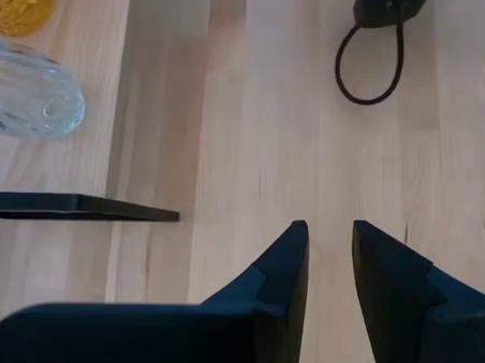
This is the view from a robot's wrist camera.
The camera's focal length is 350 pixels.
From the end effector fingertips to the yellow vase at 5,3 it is 29.5 cm.
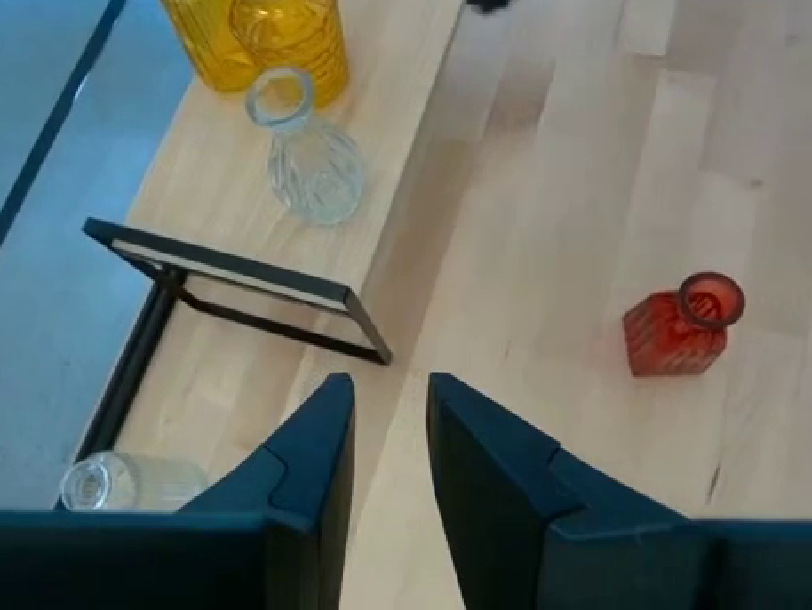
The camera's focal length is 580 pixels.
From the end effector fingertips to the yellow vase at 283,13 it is 32.3 cm.
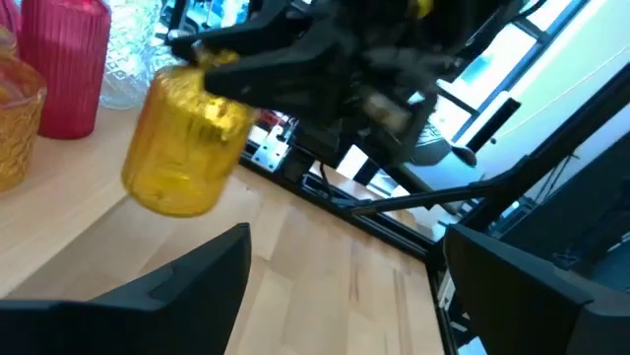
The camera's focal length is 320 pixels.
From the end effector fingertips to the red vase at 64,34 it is 25.4 cm.
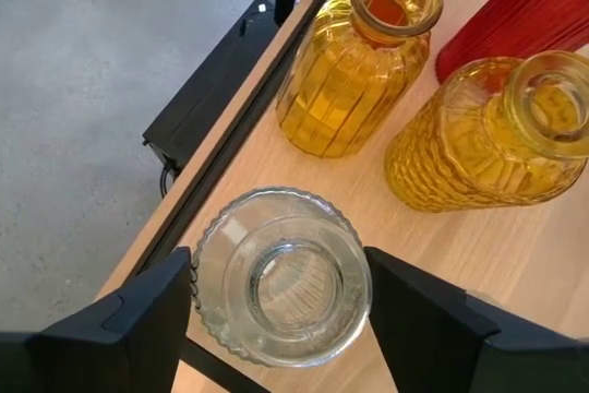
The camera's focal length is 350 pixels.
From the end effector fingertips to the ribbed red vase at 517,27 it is 19.4 cm.
